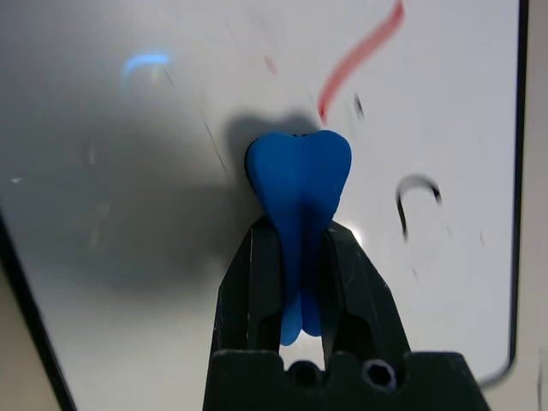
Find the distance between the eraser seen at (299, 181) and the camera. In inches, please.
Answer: I'd estimate 4.4 inches.
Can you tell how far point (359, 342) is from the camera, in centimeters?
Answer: Looks like 8.0 centimeters.
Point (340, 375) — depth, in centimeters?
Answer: It's 6.1 centimeters away.
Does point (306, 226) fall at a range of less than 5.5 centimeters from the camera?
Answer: no
